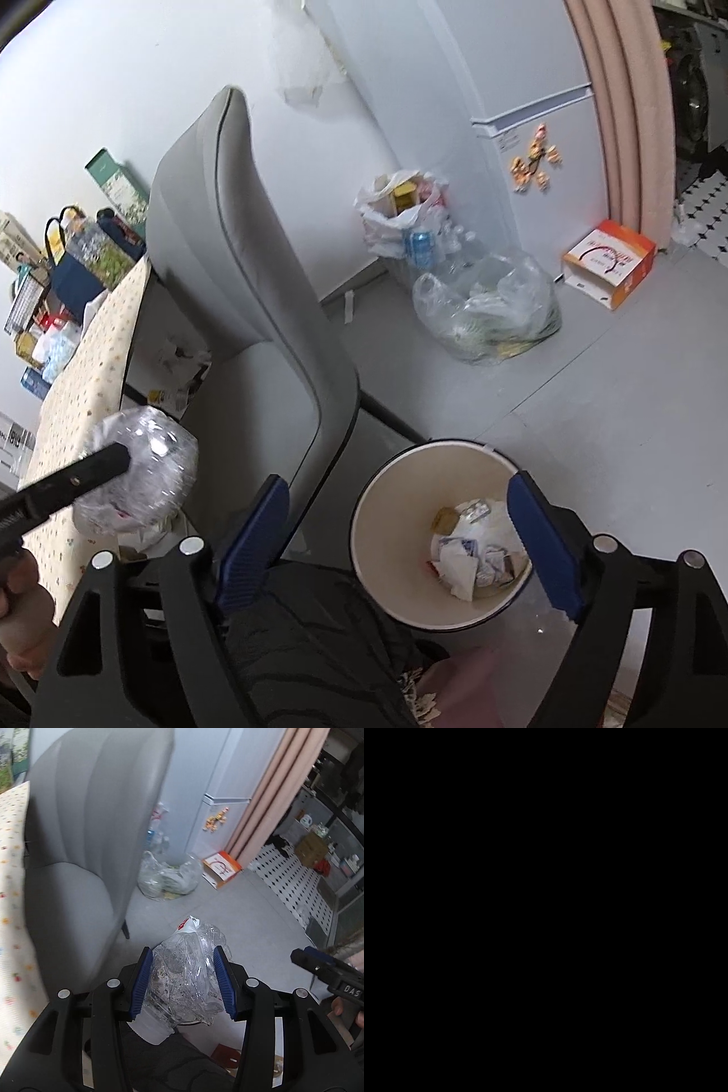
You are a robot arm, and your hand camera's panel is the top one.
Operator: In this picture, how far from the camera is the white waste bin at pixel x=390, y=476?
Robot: 44.3 cm
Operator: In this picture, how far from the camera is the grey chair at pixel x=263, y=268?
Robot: 35.7 cm
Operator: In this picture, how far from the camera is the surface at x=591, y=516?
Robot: 57.2 cm
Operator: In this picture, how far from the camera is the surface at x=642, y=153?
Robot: 56.6 cm
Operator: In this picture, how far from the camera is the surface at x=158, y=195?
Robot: 54.6 cm
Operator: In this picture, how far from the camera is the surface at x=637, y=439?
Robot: 59.7 cm
